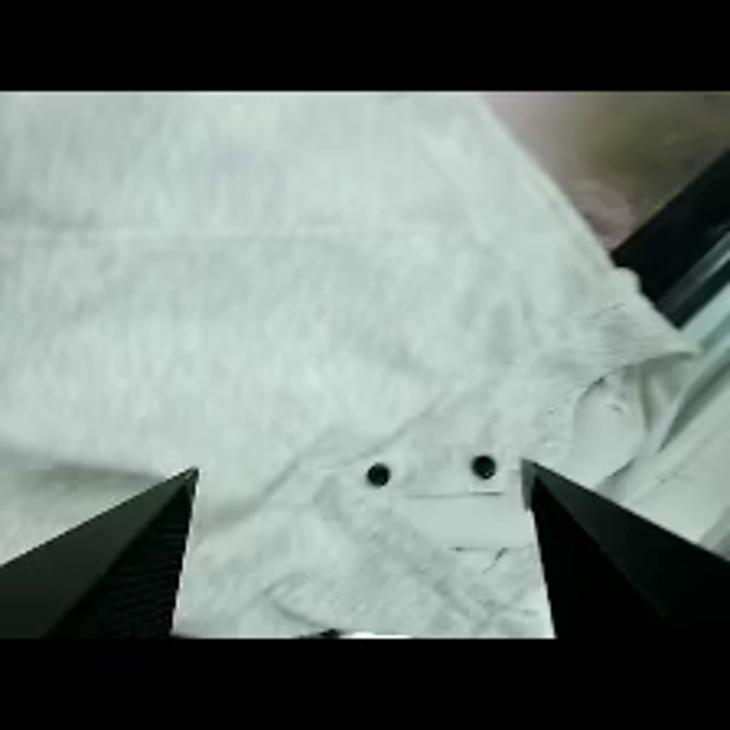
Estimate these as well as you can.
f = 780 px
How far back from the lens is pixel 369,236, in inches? 15.6 in
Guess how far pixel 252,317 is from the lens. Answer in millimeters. 379 mm
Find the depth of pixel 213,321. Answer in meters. 0.373 m
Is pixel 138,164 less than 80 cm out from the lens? Yes
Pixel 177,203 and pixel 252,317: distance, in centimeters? 6.4 cm
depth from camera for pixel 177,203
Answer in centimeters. 36.9 cm
